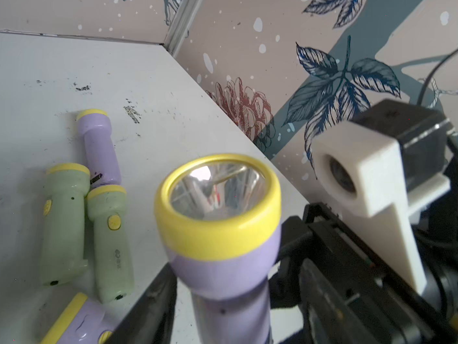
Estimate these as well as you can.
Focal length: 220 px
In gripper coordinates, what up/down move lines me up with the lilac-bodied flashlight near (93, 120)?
It's 3.0 cm down in the gripper's frame.

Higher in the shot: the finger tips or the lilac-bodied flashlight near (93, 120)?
In the shot, the lilac-bodied flashlight near (93, 120) appears higher than the finger tips.

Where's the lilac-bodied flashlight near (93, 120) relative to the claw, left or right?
Should be left.

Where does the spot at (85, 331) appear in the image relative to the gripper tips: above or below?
In the image, the spot at (85, 331) is below the gripper tips.

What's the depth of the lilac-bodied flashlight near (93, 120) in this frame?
Roughly 33.1 cm from the viewpoint.

